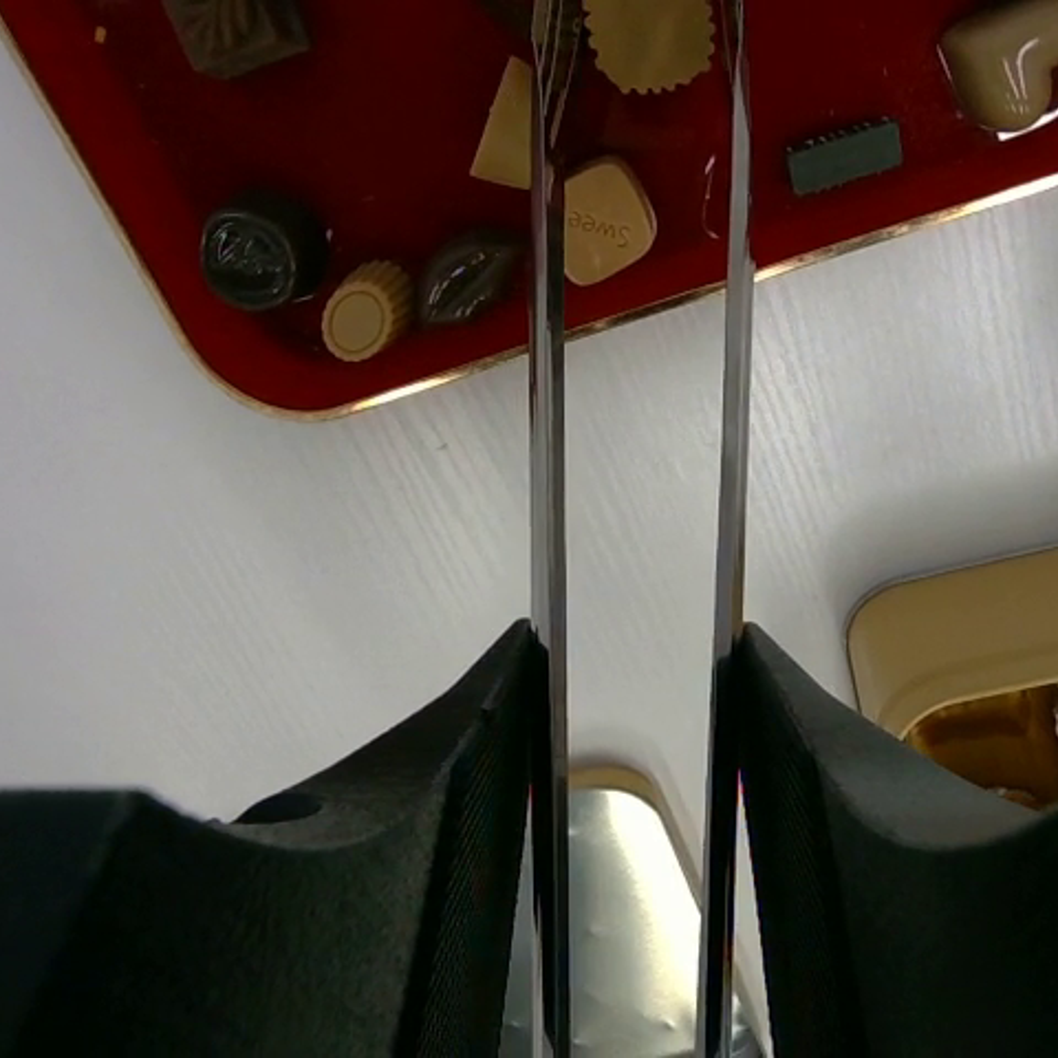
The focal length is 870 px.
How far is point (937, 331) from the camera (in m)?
0.227
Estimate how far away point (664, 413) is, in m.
0.239
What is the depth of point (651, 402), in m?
0.237
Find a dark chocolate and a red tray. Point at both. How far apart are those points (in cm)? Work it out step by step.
Dark chocolate: pixel (468, 274), depth ≈ 20.9 cm
Red tray: pixel (360, 126), depth ≈ 20.5 cm
Difference across the image ≈ 4.3 cm
Depth difference = 20.9 - 20.5 = 0.4 cm
Total distance = √(difference across the image² + depth difference²) = √(4.3² + 0.4²) = 4.3 cm
